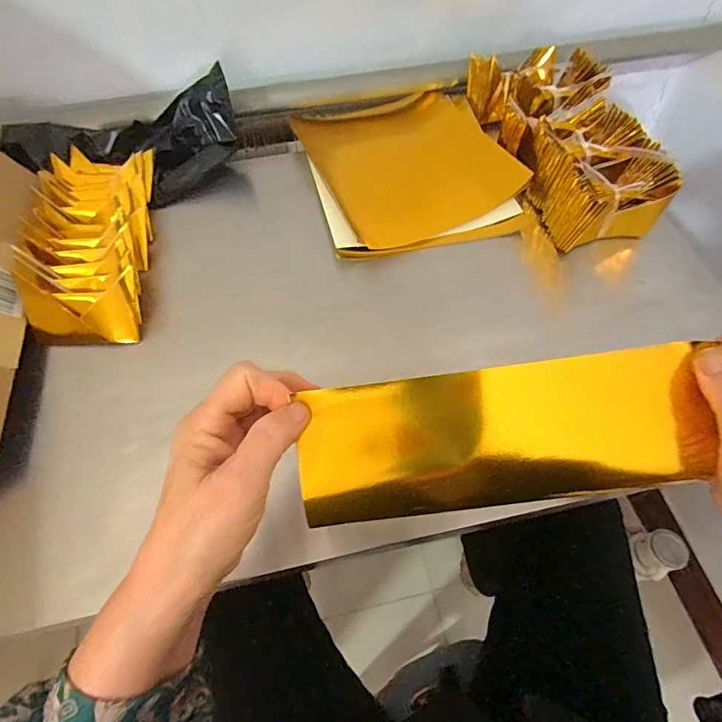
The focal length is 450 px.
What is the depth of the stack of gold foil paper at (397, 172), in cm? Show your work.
Endpoints: (292, 119), (530, 177)
Real size ~ 28.9 cm
Apparent size = sqrt((530 - 292)**2 + (177 - 119)**2) = 245 px
Distance = focal length * real size / apparent size = 450 * 28.9 / 245 = 53.1 cm
